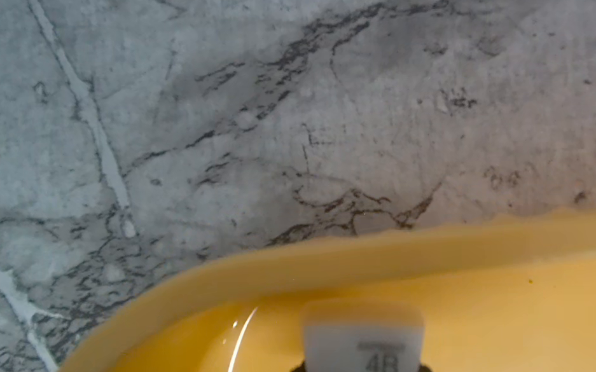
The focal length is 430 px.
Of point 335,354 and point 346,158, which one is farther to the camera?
point 346,158

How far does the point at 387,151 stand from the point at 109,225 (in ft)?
0.276

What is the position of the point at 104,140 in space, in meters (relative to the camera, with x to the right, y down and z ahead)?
(-0.055, -0.013, 0.133)

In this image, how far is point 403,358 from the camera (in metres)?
0.080

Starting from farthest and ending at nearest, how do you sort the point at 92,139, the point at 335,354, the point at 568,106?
the point at 92,139 > the point at 568,106 > the point at 335,354

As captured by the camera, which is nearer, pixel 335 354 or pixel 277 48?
pixel 335 354

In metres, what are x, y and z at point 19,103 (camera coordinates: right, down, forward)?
(-0.080, -0.023, 0.136)

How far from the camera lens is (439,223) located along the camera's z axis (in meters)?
0.120

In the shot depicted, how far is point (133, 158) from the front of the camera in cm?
13.2

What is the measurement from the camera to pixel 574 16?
0.348 ft

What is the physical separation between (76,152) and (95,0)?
0.042 metres

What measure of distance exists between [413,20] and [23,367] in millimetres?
151

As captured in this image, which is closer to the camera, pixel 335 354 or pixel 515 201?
pixel 335 354

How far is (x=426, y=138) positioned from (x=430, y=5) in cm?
3.5

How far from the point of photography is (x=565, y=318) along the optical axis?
0.112m

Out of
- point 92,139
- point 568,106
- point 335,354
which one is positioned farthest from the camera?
point 92,139

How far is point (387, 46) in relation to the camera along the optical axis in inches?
4.57

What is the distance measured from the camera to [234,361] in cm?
12.6

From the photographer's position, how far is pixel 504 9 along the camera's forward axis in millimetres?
109

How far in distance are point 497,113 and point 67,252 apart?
0.432 ft

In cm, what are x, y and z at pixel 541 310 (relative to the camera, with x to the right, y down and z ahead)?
(6.8, 3.2, 11.3)

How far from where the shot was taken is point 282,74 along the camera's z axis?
12.2cm

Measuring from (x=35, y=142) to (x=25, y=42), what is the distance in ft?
0.090
